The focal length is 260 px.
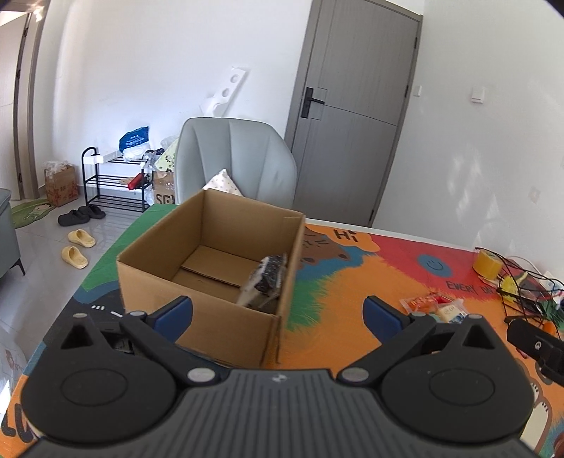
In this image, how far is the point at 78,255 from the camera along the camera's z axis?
128.8 centimetres

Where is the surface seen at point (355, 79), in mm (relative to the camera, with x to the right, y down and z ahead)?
(563, -1142, 1604)

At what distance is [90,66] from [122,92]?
0.473m

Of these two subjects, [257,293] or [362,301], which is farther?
[362,301]

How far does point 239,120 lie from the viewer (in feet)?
3.074

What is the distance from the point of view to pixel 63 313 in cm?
23.3

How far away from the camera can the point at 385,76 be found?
1.580 m

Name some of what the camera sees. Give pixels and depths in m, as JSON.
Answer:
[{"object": "cardboard box", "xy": [212, 268], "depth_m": 0.367}]

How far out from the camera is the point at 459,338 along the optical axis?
6.9 cm

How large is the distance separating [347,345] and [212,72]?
6.275 feet

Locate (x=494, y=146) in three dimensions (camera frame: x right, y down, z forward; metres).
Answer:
(0.981, -0.407, 0.833)

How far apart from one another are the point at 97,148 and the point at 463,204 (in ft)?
8.739

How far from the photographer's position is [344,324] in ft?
1.072

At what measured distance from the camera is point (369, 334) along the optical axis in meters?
0.315

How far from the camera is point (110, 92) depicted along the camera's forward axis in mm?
1568

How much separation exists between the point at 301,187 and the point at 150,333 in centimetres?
199.9

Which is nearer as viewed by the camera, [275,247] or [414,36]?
[275,247]

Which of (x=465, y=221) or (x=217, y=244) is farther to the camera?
(x=465, y=221)
